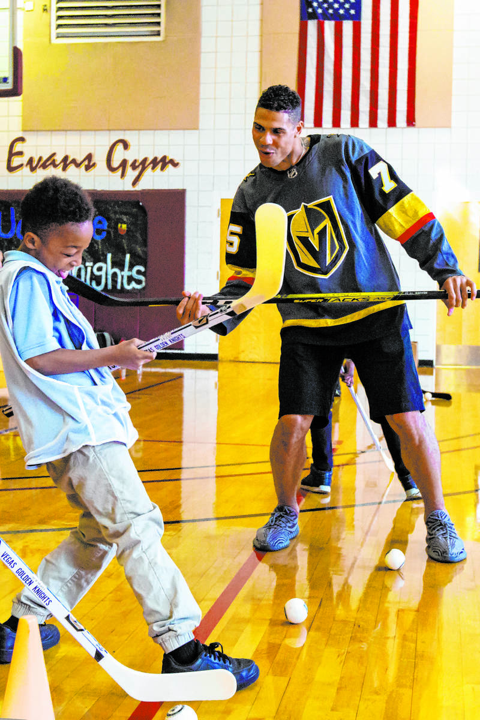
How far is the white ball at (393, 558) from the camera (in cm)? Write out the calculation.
Edge pixels: (395, 548), (395, 570)
Physical size ≈ 7.1 cm
Apparent size = 570 − 548 = 22 px
Focal length ≈ 750 px
Distance = focal length × physical size ÷ apparent size = 750 × 7.1 ÷ 22 = 242.0 cm
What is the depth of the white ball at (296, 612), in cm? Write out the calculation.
Edge pixels: (296, 597), (296, 624)
Physical size ≈ 7.2 cm
Apparent size = 624 − 597 = 27 px
Distance = focal length × physical size ÷ apparent size = 750 × 7.2 ÷ 27 = 200.0 cm
